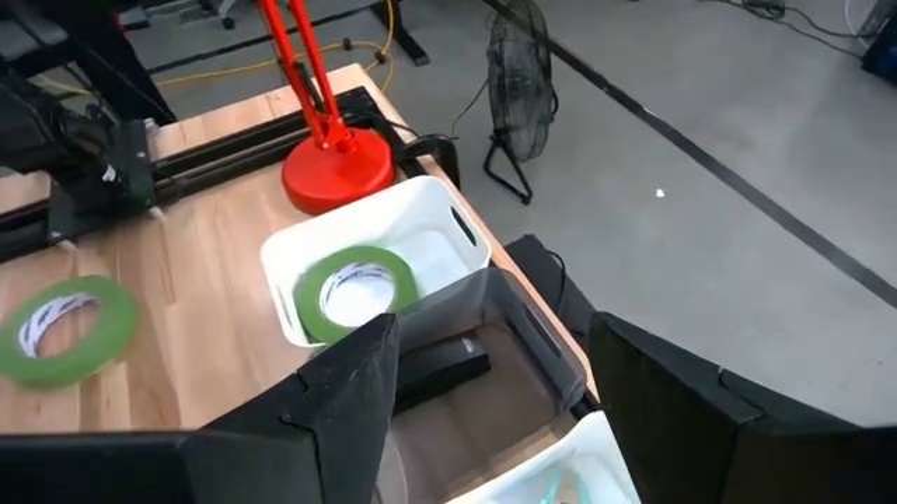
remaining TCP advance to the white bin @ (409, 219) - 40.7 centimeters
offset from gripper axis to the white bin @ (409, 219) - 6.5 centimeters to the left / 9.2 centimeters down
